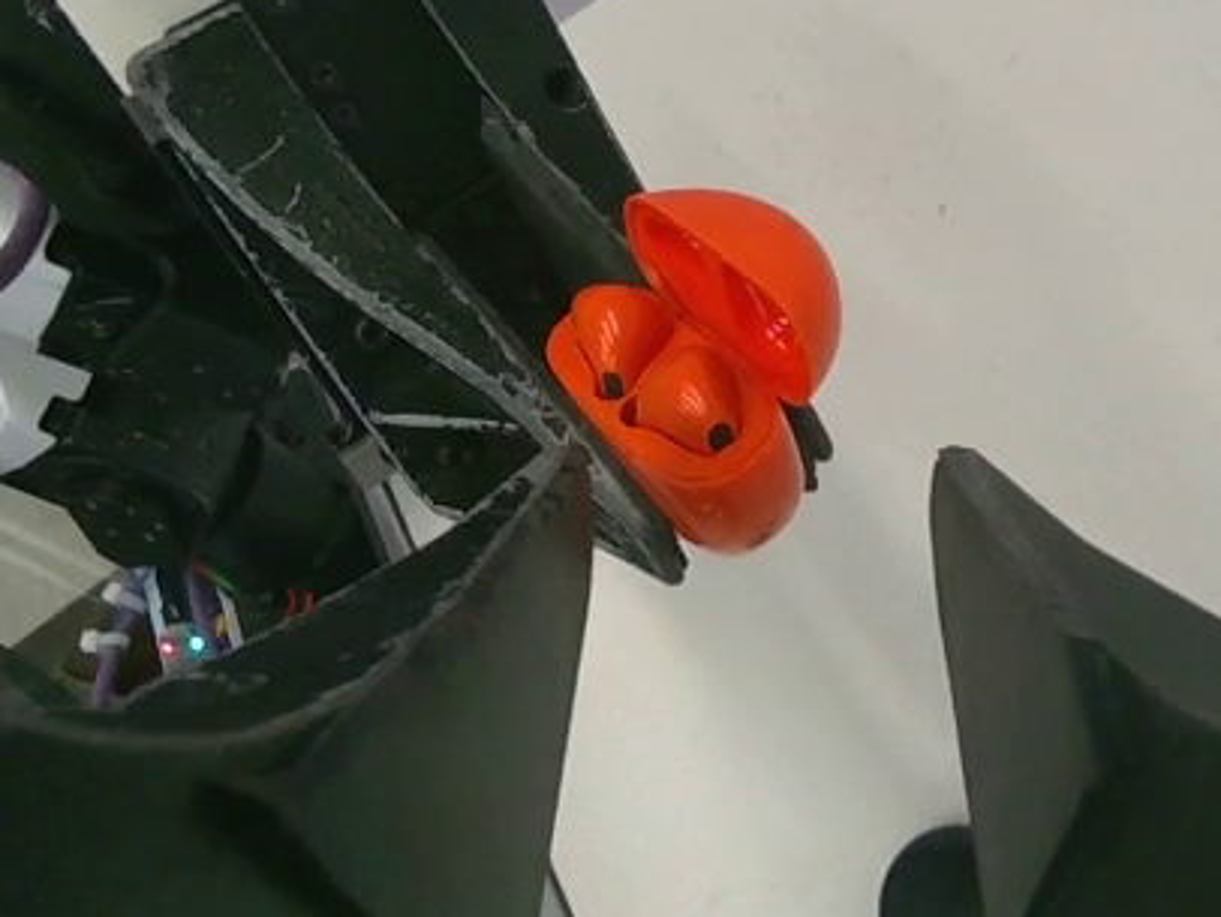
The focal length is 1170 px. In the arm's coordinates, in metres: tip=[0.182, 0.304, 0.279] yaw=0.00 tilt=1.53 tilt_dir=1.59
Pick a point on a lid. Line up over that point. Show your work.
Lid: pixel (726, 257)
Going straight down, the gripper lands at: (1071, 893)
Gap right in the image: about -0.003 m
Gap up in the image: about 0.030 m
Image right, in the arm's axes = (cos(yaw), sin(yaw)) = (cos(0.00), sin(0.00)) = (1.000, 0.000)
Image up, in the arm's axes = (-sin(yaw), cos(yaw)) = (0.000, 1.000)
Move = gap right * image right + gap up * image up = -0.003 * (1.000, 0.000) + 0.030 * (0.000, 1.000) = (-0.003, 0.030) m
New position = tip + move = (0.182, 0.304) + (-0.003, 0.030) = (0.179, 0.334) m
Distance to move = sqrt((-0.003)^2 + 0.030^2) = 0.030 m
Lined up before moving (within 0.02 m)? 0.030 >= 0.02, so no
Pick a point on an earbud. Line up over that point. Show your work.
Earbud: pixel (627, 326)
Going straight down, the gripper lands at: (1071, 893)
Gap right in the image: about -0.023 m
Gap up in the image: about 0.030 m
Image right, in the arm's axes = (cos(yaw), sin(yaw)) = (cos(0.00), sin(0.00)) = (1.000, 0.000)
Image up, in the arm's axes = (-sin(yaw), cos(yaw)) = (0.000, 1.000)
Move = gap right * image right + gap up * image up = -0.023 * (1.000, 0.000) + 0.030 * (0.000, 1.000) = (-0.023, 0.030) m
New position = tip + move = (0.182, 0.304) + (-0.023, 0.030) = (0.159, 0.334) m
Distance to move = sqrt((-0.023)^2 + 0.030^2) = 0.038 m
Lined up before moving (within 0.02 m)? 0.038 >= 0.02, so no
